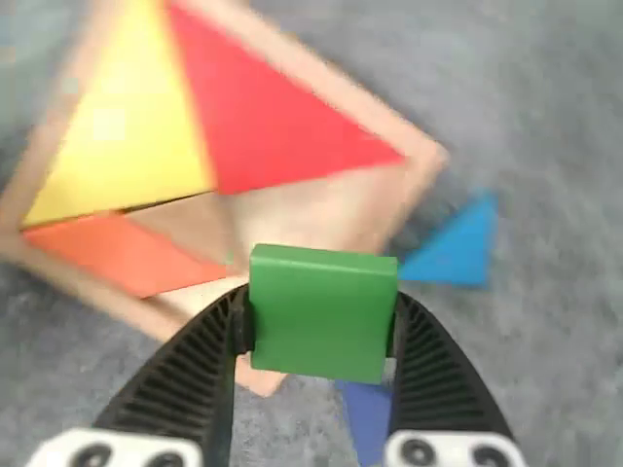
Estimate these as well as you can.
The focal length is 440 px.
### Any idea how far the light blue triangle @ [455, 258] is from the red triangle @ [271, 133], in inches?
Roughly 3.3 in in a straight line.

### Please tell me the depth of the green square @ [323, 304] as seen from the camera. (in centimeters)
The depth is 11.5 cm.

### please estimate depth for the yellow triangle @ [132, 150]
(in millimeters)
157 mm from the camera.

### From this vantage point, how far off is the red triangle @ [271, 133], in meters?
It's 0.156 m away.

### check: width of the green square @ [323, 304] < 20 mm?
No

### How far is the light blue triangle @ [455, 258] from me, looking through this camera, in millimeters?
Maybe 172 mm.

